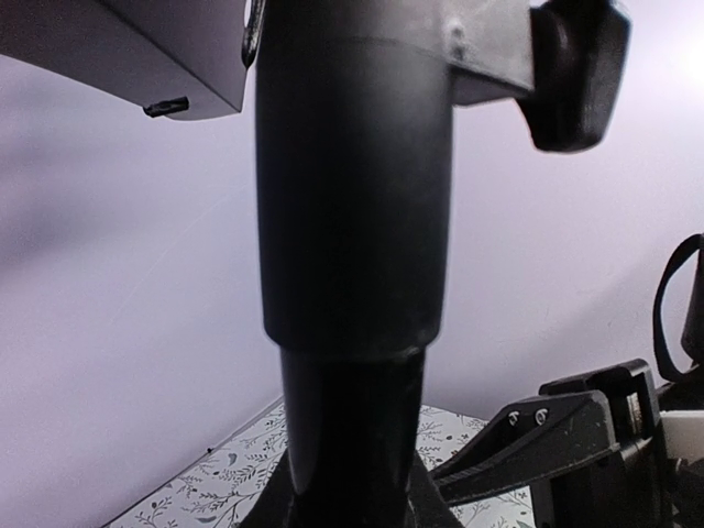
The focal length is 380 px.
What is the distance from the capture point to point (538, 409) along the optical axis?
12.7 cm

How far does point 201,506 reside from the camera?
0.39 metres

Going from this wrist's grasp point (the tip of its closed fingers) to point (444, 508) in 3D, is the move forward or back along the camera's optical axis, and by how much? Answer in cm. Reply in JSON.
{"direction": "back", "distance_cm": 3.8}

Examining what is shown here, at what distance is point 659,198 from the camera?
42.6 centimetres

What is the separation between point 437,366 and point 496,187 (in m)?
0.33

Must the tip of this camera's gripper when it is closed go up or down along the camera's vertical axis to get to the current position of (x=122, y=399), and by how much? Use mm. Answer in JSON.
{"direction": "down", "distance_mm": 119}

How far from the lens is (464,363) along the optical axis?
622 millimetres

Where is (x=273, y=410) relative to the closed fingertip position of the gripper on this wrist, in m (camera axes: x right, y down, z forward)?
(-0.131, 0.211, 0.512)

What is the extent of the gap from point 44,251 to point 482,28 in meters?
0.40

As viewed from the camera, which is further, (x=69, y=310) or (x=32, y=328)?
(x=69, y=310)

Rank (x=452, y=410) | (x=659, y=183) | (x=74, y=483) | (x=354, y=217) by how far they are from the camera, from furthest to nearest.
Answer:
1. (x=452, y=410)
2. (x=659, y=183)
3. (x=74, y=483)
4. (x=354, y=217)

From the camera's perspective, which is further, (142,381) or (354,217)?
(142,381)

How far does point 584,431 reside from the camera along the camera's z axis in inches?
3.88

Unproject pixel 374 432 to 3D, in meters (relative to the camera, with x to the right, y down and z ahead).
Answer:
(0.003, 0.023, 0.047)

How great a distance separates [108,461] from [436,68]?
51.5 cm

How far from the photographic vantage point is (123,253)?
1.214ft

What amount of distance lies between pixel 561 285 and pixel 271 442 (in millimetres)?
514

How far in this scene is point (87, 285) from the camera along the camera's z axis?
332mm

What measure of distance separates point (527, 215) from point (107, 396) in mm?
625

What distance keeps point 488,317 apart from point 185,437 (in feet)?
1.67

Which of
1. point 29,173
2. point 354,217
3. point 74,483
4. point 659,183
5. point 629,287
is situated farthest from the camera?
point 629,287

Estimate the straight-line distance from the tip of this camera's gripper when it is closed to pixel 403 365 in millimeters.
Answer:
62

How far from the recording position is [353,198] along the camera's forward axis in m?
0.04

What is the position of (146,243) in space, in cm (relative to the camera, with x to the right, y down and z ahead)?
(-23.7, -1.8, 39.7)

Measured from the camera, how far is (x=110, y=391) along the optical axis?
361 millimetres

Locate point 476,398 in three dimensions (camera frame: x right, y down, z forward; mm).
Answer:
(233, 254, 623)

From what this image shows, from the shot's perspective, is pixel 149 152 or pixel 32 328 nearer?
pixel 32 328
